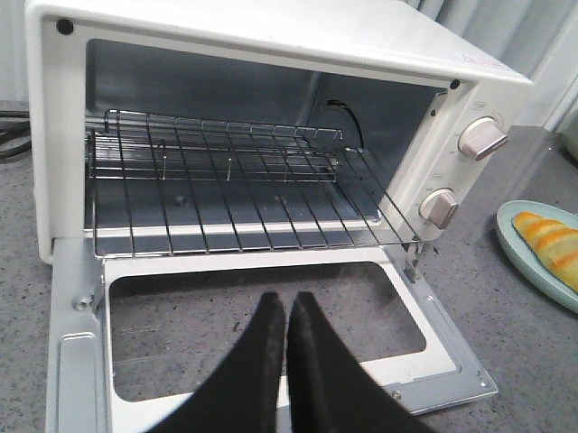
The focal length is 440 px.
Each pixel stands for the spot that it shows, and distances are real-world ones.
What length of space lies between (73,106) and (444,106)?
268 millimetres

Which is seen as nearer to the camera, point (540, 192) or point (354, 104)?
point (354, 104)

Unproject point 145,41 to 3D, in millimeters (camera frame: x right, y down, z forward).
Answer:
(-77, -84, 240)

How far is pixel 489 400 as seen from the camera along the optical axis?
35.1cm

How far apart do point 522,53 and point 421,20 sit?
0.47 metres

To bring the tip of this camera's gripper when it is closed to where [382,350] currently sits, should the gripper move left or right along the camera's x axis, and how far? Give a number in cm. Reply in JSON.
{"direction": "right", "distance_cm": 7.5}

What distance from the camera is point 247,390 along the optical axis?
7.0cm

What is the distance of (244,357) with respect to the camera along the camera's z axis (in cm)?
8.0

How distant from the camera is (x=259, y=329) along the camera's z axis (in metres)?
0.09

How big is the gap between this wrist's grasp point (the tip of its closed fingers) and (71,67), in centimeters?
19.8

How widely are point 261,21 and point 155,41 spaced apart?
0.07 meters

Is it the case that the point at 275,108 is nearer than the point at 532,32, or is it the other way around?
the point at 275,108

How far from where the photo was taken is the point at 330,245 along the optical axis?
391mm

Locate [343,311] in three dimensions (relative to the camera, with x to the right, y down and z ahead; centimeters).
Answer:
(4.6, 9.7, 38.2)

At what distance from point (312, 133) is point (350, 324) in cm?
25.4

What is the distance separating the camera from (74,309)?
27.5 cm

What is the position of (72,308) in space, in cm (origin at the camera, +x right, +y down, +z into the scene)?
(-13.2, 6.7, 27.4)

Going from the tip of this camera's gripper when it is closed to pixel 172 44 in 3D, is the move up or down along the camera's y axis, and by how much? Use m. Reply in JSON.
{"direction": "up", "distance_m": 0.117}

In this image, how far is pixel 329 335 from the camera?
0.09 metres

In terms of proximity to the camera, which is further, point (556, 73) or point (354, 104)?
point (556, 73)

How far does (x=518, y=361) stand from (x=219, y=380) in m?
0.40

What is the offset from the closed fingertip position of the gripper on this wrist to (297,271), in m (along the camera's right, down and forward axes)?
(0.008, 0.033, 0.290)

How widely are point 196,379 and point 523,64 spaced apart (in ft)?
2.64

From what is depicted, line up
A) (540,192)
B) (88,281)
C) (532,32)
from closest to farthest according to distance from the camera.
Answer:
1. (88,281)
2. (540,192)
3. (532,32)

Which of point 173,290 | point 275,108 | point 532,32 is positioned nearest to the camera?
point 173,290

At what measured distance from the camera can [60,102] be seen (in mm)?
248

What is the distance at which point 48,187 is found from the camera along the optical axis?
27.9 centimetres
